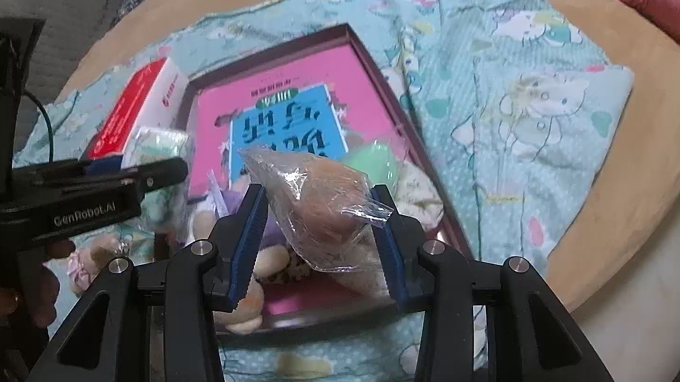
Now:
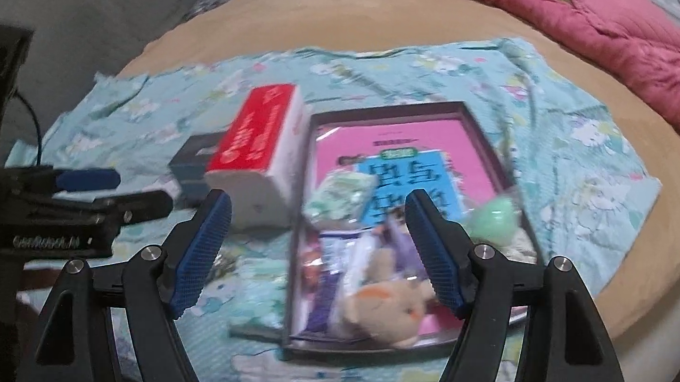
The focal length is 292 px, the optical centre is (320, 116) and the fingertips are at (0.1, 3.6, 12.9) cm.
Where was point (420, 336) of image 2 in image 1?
[274, 316]
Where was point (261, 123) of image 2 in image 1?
[128, 106]
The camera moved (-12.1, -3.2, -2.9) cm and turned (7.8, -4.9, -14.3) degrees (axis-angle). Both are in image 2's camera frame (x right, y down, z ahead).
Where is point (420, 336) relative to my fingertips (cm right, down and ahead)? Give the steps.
In image 1: (274, 316)
Lens distortion: too large to triangulate
Depth by eye: about 17.8 cm
Right of the camera: about 8.2 cm
Down from the camera: about 18.0 cm
From the fingertips = (right, down, depth) - fingertips = (8.2, 18.0, 17.8) - (0.1, 3.6, 12.9) = (8.1, 14.4, 4.9) cm
Between the fingers? no
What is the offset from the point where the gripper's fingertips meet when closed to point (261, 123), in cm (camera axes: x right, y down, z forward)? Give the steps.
In image 1: (128, 106)
Lens distortion: too large to triangulate
Depth by eye: about 32.5 cm
Right of the camera = (x - centre x) * depth / focal length = (261 - 320) * 32.5 / 292 = -6.6 cm
Down from the camera = (y - centre y) * depth / focal length = (123 - 116) * 32.5 / 292 = 0.8 cm
From the fingertips = (right, down, depth) - fingertips = (-6.6, 0.8, 32.5) - (0.1, 3.6, 12.9) = (-6.7, -2.8, 19.6) cm
Between the fingers? no
